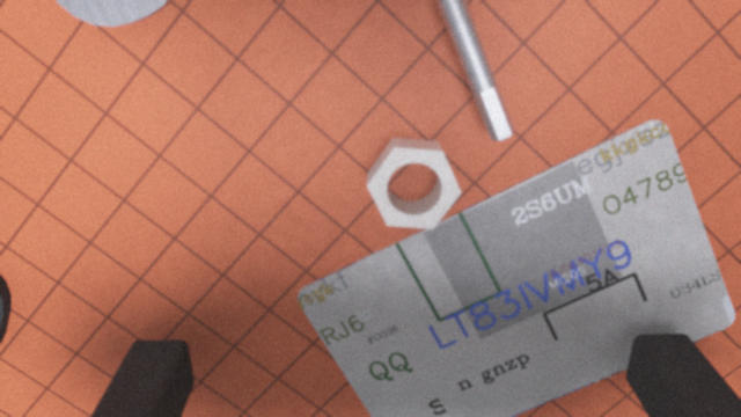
Prompt: What distance lies between the card and the tips of the gripper?
Response: 0.030m

Prompt: Relative to the TCP, is the spot at pixel (45,268) off to the right? (Y/N)
Response: N

Prompt: How far left or right of the fingertips is the spot at pixel (608,21)?
Response: 0.036m right

Prompt: Say the move that gets the fingers lined up with the nut.
Response: 0.001m right and 0.036m up

Prompt: Determine the vertical component, in the gripper camera image, of the spot at pixel (608,21)'s offset from the gripper's pointing line.
Response: 0.071m up

Prompt: Is the target, the spot at pixel (357,203), left or right of where the fingers are?
Response: left

Prompt: Approach-axis distance from fingertips to the spot at pixel (608,21), please.
Response: 0.010m

Prompt: What distance separates the nut from the camera?
Response: 0.119m

